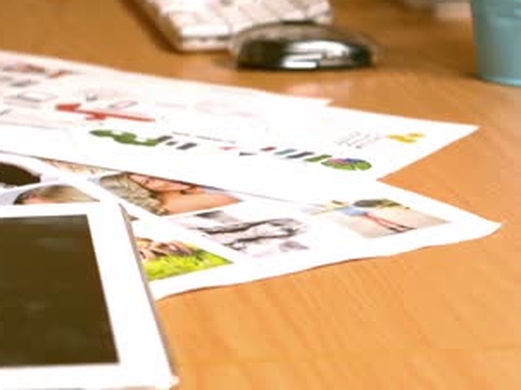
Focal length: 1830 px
Need to know how much deeper the silver computer mouse seen at x=301, y=47 is than the portrait photo on sheet seen at x=164, y=194. I need it in centimeters.
Answer:
Looks like 26.9 cm.
distance the silver computer mouse seen at x=301, y=47 and the contact sheet with photos seen at x=204, y=214
I need it in centimeters.
Answer:
Around 33.2 cm, point to point.
What depth would a depth sensor at the camera report for the green photo of grass seen at x=182, y=264? I need it in centimeters.
Answer:
That's 95.4 cm.
Depth reading at the spot at x=499, y=209? I need it in centimeters.
Answer:
It's 102.5 cm away.
Please report the distance between the lens and the contact sheet with photos seen at x=204, y=214. I need it in centimeters.
Answer:
Roughly 101.8 cm.
Camera distance of the spot at x=164, y=2? I need it in centimeters.
Answer:
145.1 cm or so.
distance camera the spot at x=304, y=171
I need it in centimeters.
Answer:
Estimated at 107.8 cm.
what is distance of the spot at x=183, y=104 to the camera
I need it in centimeters.
Answer:
That's 122.9 cm.
